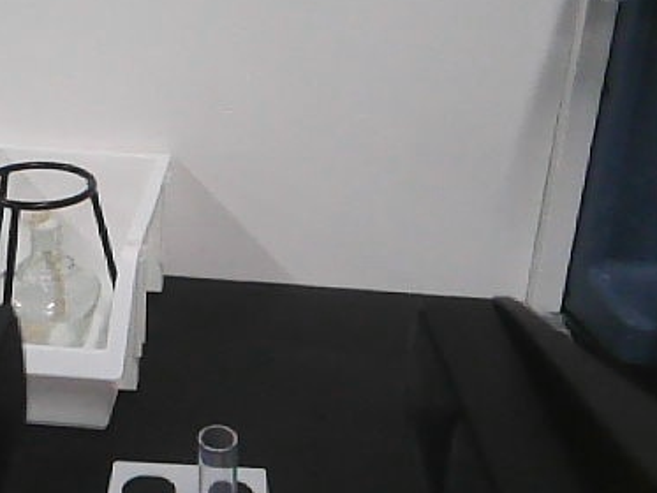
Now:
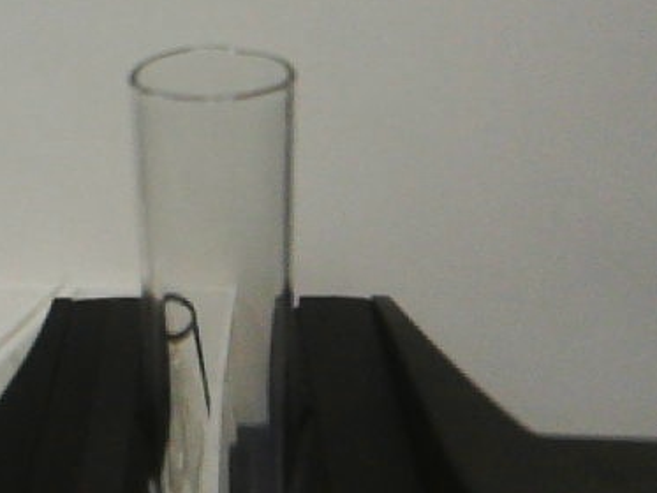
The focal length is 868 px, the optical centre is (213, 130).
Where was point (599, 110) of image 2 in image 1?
[472, 16]
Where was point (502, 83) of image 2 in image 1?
out of view
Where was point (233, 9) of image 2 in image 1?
out of view
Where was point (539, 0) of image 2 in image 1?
out of view
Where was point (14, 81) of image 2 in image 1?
out of view
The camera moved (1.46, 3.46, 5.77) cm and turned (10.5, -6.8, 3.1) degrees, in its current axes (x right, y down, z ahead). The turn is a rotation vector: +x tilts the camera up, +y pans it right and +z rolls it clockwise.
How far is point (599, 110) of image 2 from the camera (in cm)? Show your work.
Match in image 1: (472, 16)
Lens distortion: small
Without the rotation = (472, 16) rotated by (-10.5, 6.8, -3.1) degrees = (584, 157)
Disparity in y = 157 - 110 = 47 px
Pixels from centre = 157 - 130 = 27 px
Depth = (focal length * move down - pixels from centre * move ahead) / disparity = (868 * 3.46 - 27 * 5.77) / 47 = (3003.28 - 155.79) / 47 = 2847.49 / 47 = 60.6 cm
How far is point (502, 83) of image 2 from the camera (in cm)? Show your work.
Match in image 1: out of view, so can't triangulate
Estimated depth ≈ 60.4 cm
